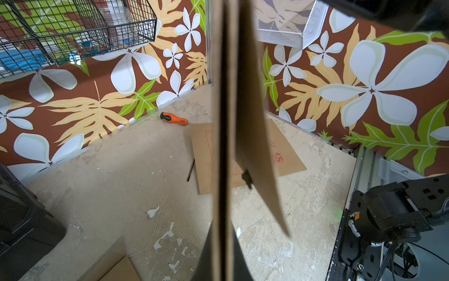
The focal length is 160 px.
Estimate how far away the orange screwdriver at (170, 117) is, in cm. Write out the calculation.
Actual size: about 10.7 cm
Opposite edges: (160, 115), (187, 122)
Size in the image = sqrt((187 - 160)^2 + (122 - 115)^2) = 28 px
Distance = focal length * actual size / size in the image = 160 * 10.7 / 28 = 61.1 cm
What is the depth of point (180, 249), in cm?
34.4
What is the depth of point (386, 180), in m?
0.480
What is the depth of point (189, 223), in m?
0.381
